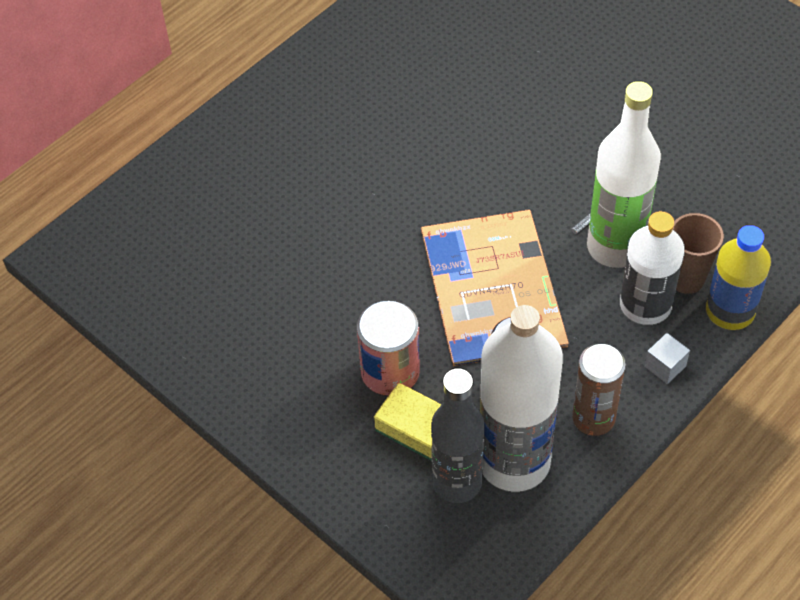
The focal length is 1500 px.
How far away does the bottle near x=519, y=401 sit from the point where this was shot, in meters? Just the number.
1.62
What's the camera's distance to the sponge near x=407, y=419, in meters? Just the number.
1.82
For this image, determine the depth of pixel x=738, y=325. Report lengths in meters. Just the number.
1.91
depth of the can near x=388, y=346
Report lengths in meters. Just the number.
1.79
How much farther away does pixel x=674, y=447 sit than pixel x=219, y=362, in meters? Just the number.
0.66
How far is pixel x=515, y=409 from where the picture was taken, in meters? Just the number.
1.64
